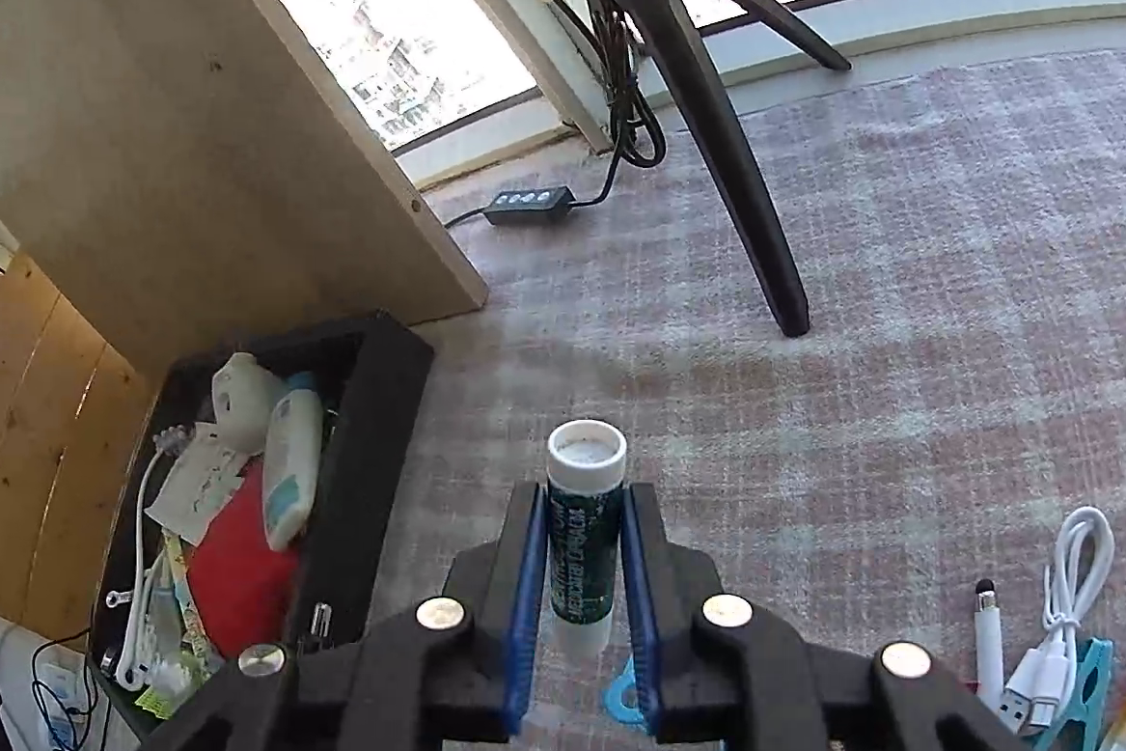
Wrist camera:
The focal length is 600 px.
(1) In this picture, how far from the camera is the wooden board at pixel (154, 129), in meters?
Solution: Maybe 0.291 meters.
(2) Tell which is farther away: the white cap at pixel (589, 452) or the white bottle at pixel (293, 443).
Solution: The more distant is the white bottle.
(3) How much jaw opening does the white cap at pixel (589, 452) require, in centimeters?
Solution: It's about 1.5 centimeters across.
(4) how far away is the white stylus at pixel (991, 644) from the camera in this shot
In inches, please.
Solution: 5.5 inches.
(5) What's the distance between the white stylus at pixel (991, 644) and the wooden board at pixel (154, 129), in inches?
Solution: Straight line: 19.5 inches.
